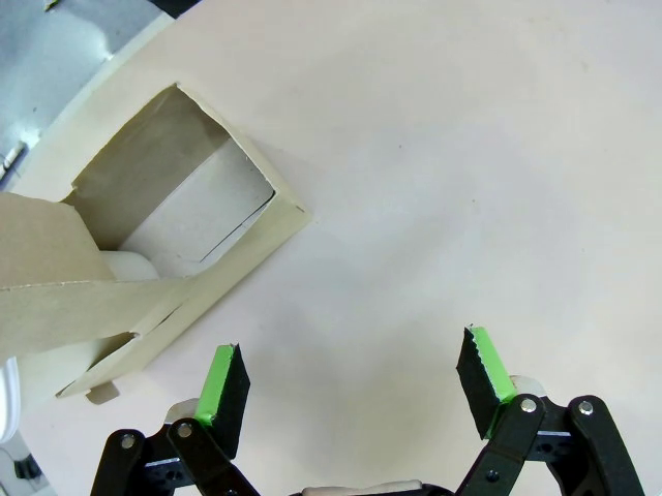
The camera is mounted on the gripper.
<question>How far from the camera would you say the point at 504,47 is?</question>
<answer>23.1 cm</answer>
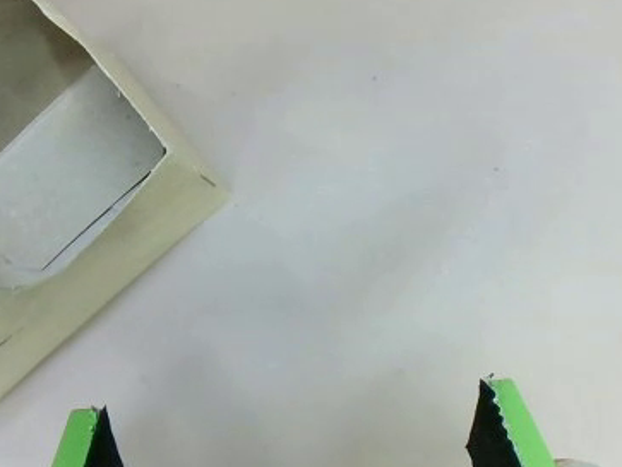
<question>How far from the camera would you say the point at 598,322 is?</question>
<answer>22.9 cm</answer>
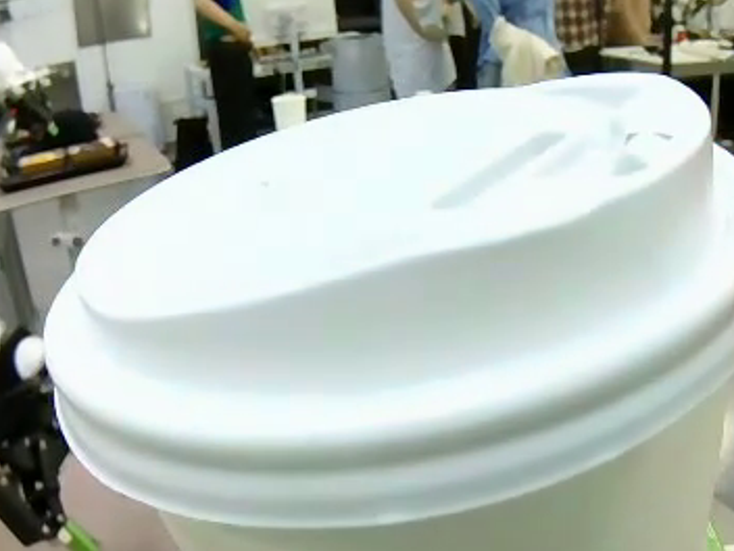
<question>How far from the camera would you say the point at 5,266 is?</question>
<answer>207.0 cm</answer>
